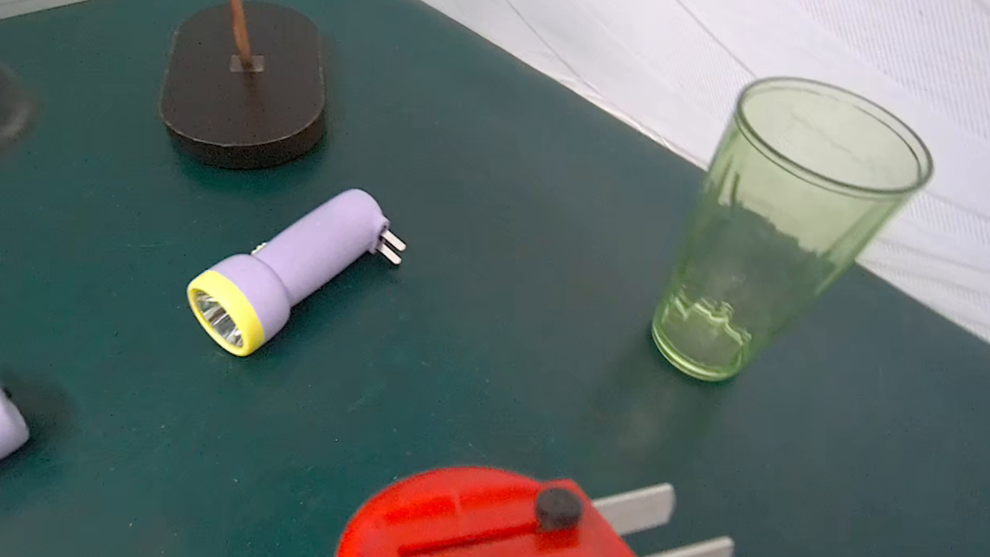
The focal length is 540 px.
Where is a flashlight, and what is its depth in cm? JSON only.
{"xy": [246, 295], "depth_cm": 27.8}
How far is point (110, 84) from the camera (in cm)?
45.7
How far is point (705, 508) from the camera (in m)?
0.290
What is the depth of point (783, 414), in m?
0.335
